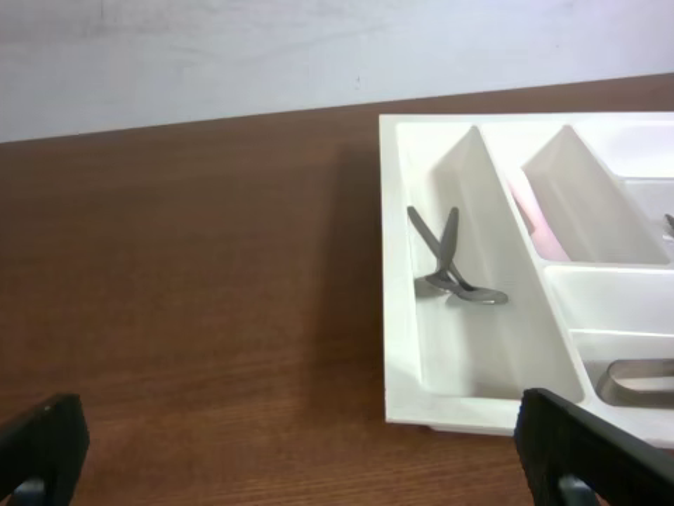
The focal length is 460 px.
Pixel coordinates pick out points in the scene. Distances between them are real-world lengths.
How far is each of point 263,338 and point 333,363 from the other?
2.02 inches

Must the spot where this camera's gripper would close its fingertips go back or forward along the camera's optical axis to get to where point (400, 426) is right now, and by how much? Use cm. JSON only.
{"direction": "forward", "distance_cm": 16.2}

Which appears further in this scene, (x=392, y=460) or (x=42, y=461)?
(x=392, y=460)

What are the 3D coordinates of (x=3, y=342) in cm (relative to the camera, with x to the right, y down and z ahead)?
(-23.5, 6.3, 30.3)

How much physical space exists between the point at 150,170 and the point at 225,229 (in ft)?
0.497

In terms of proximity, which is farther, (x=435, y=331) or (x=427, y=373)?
(x=435, y=331)

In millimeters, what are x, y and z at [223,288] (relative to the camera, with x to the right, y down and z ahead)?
(-86, 27, 342)

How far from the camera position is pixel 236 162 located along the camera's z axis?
1.619ft

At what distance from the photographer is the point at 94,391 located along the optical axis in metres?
0.273

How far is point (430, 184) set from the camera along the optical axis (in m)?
0.448

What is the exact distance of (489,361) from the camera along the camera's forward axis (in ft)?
0.964

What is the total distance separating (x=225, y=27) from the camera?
52.4cm

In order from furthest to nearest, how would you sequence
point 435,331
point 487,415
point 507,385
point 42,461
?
point 435,331 → point 507,385 → point 487,415 → point 42,461

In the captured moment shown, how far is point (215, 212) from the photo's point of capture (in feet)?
1.377

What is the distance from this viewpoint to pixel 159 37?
0.515 metres

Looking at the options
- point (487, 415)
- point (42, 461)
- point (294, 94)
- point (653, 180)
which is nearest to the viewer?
point (42, 461)

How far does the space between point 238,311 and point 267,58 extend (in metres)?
0.362

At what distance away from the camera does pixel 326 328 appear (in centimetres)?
31.2

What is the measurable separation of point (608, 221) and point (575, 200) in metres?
0.050

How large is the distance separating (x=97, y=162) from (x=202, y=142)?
4.77 inches

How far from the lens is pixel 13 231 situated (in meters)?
0.404

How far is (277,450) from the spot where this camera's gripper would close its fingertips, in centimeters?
17.0

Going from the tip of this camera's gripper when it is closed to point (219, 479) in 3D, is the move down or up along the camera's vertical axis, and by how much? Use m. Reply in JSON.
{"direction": "down", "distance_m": 0.084}

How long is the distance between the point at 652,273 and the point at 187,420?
0.288 m

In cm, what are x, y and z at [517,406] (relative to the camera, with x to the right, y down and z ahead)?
(8.8, 7.6, 23.0)

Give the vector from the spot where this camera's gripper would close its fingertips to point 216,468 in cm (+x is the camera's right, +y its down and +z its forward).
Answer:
(-5.6, 8.1, 14.3)
